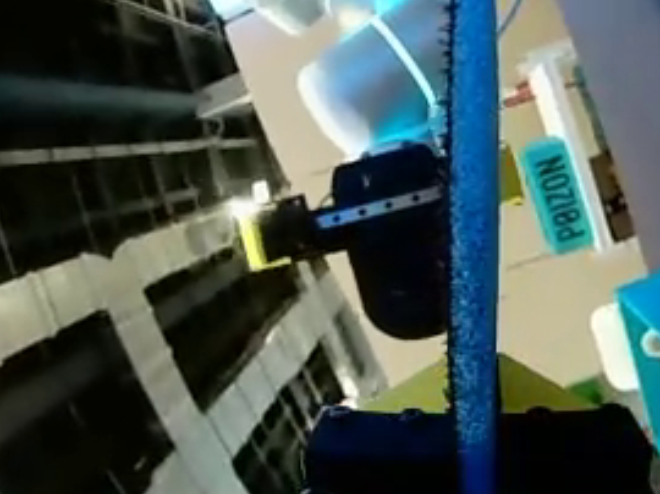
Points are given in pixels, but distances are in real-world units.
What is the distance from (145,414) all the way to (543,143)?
501.6cm

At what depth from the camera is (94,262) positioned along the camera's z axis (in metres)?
5.120

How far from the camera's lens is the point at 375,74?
0.425 m

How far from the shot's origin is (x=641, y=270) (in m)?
2.268

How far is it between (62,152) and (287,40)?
3.889m

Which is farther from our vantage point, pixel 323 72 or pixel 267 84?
pixel 267 84

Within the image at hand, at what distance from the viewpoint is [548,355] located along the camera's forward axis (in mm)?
2554

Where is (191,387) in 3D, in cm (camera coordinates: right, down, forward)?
(-170.0, 166.9, 587.0)

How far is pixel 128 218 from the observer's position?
5.617 m

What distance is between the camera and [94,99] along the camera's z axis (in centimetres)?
533.7

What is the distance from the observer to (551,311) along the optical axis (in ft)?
8.083

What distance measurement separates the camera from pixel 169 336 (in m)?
5.798

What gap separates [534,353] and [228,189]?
5.318 m

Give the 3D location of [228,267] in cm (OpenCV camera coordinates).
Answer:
(-138.1, 30.4, 692.8)

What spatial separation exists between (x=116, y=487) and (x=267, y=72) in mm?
4469

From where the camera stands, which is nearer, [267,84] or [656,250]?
[656,250]

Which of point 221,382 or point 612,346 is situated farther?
point 221,382
